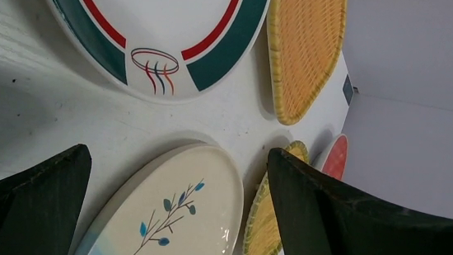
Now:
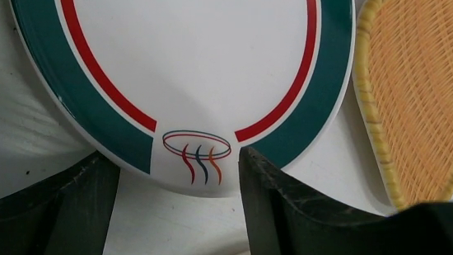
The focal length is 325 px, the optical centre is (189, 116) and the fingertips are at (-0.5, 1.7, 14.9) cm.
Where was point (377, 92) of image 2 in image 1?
[280, 26]
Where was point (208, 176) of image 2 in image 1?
[165, 88]
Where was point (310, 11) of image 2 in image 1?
out of view
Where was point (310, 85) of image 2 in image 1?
[237, 16]
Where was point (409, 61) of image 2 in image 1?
[302, 0]
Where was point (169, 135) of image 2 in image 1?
[135, 51]
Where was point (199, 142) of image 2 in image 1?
[157, 59]
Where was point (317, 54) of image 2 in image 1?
out of view
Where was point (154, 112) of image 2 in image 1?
[123, 31]
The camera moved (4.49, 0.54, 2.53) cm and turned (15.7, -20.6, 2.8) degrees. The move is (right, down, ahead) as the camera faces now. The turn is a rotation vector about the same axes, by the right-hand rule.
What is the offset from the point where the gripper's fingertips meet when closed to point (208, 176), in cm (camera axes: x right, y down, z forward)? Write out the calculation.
Same point in image 1: (165, 88)
Lens distortion: small
Without the rotation = (165, 88) rotated by (-15.7, 20.6, -2.8) degrees = (287, 178)
Parallax in x = 287 - 208 = 79 px
Pixels from centre = 287 - 189 = 98 px
Depth = (focal length * move right - pixels from centre * move ahead) / parallax = (325 * 4.49 - 98 * 2.53) / 79 = (1459.25 - 247.94) / 79 = 1211.31 / 79 = 15.3 cm
Right of the camera = (x - centre x) * depth / focal length = (208 - 189) * 15.3 / 325 = 0.9 cm
Down from the camera = (y - centre y) * depth / focal length = (176 - 116) * 15.3 / 325 = 2.8 cm
From the fingertips = (right, down, depth) - fingertips = (0.9, 2.8, 15.3) - (-0.5, 1.7, 14.9) = (1.4, 1.1, 0.4) cm
Between the fingers? yes
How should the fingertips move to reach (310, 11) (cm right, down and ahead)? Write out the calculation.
Same point in image 1: out of view, so can't triangulate
Depth: about 21.0 cm
Right of the camera: about 8.0 cm
Down from the camera: about -6.9 cm
From the fingertips = (right, down, depth) - fingertips = (8.0, -6.9, 21.0) - (-0.5, 1.7, 14.9) = (8.5, -8.6, 6.1) cm
Between the fingers? no
